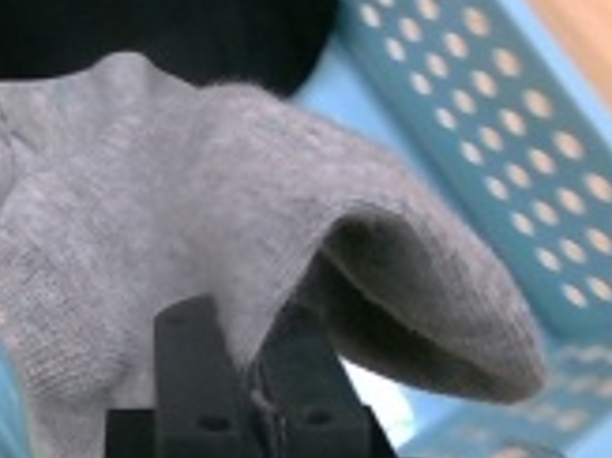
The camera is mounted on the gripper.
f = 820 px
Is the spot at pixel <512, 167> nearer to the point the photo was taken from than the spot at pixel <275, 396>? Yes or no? no
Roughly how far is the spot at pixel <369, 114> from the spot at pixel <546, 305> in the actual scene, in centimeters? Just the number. 9.5
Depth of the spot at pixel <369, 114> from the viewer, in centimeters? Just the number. 32.0
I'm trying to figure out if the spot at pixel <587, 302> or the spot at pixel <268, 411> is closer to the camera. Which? spot at pixel <268, 411>
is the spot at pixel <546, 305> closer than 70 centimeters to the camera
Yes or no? yes
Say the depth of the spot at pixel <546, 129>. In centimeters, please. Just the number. 26.1
